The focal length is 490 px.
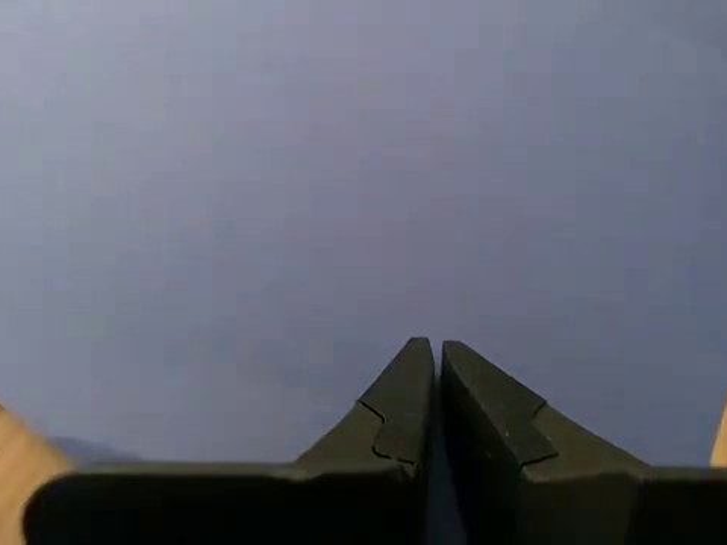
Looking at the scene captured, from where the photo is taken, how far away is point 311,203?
127 mm

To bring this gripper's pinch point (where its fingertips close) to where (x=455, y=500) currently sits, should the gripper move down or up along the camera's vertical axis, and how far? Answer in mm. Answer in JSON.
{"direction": "down", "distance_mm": 25}

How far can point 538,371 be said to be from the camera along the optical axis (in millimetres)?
112

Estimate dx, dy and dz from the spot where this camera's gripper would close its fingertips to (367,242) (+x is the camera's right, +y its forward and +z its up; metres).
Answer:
(-0.014, 0.015, 0.027)

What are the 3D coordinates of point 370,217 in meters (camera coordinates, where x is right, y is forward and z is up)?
(0.002, 0.127, 0.014)

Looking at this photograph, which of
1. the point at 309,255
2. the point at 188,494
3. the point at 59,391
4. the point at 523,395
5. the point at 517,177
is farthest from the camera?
the point at 517,177

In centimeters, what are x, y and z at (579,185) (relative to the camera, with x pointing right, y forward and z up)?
(6.3, 14.1, 2.6)

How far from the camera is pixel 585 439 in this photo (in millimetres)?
61

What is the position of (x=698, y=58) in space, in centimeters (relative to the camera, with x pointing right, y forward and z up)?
(12.7, 17.9, 8.1)

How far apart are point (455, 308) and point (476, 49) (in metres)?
0.099

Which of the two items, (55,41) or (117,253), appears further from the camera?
(55,41)

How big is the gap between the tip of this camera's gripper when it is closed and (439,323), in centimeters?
1.1

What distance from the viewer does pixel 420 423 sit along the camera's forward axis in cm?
6.6

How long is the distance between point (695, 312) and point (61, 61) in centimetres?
18.7

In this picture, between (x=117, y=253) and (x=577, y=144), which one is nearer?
(x=117, y=253)

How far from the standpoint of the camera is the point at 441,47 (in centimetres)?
16.3

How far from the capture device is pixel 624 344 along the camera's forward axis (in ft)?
0.387

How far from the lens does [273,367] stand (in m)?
0.106

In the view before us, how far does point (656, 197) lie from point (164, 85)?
0.147m

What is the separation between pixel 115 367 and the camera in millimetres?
102

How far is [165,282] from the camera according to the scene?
112 mm

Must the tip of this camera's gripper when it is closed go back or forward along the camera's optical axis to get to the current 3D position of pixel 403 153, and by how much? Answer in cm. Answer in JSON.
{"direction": "forward", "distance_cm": 3.0}

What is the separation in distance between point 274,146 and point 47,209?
56 mm

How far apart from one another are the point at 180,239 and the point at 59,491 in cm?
8.9

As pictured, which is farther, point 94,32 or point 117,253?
point 94,32

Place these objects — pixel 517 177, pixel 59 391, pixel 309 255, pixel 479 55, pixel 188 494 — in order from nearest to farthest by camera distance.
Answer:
pixel 188 494, pixel 59 391, pixel 309 255, pixel 517 177, pixel 479 55
